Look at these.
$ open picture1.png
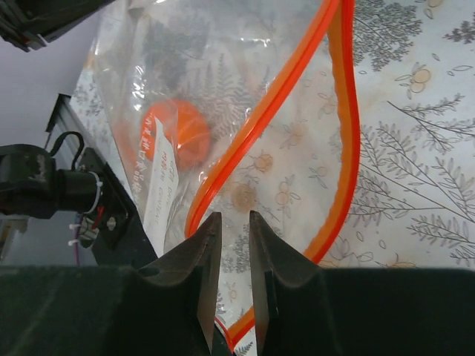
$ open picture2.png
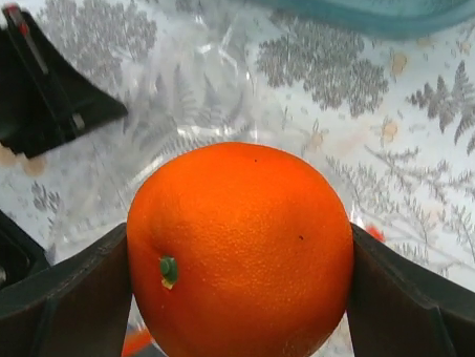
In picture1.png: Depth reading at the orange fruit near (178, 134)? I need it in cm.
Around 30.3 cm.
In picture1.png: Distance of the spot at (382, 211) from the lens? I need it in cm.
20.2 cm or so.
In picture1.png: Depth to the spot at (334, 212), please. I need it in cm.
Approximately 22.2 cm.
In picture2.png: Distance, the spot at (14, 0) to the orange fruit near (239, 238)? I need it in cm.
Close to 49.4 cm.
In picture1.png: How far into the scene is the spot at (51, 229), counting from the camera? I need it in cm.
That's 58.8 cm.
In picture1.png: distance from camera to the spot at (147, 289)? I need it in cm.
Around 4.2 cm.
